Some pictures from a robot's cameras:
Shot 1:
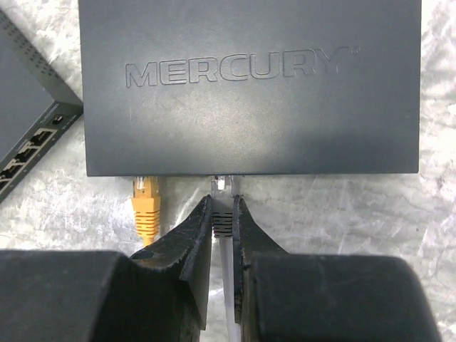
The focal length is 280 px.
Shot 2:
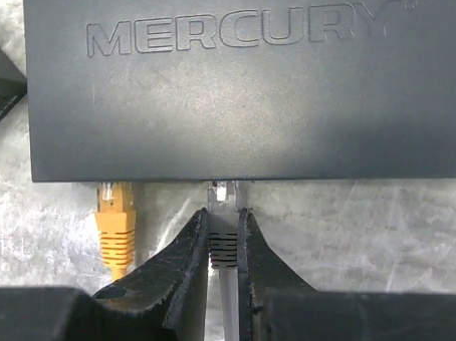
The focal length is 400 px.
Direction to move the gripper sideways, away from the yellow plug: right.
